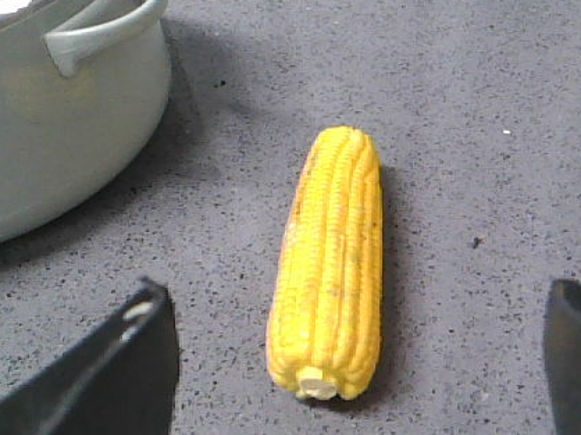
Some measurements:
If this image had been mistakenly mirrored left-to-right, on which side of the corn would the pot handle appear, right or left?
right
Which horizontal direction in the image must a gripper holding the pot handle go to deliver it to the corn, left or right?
right
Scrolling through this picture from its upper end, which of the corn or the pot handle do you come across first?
the pot handle
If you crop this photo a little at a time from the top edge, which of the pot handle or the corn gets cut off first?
the pot handle
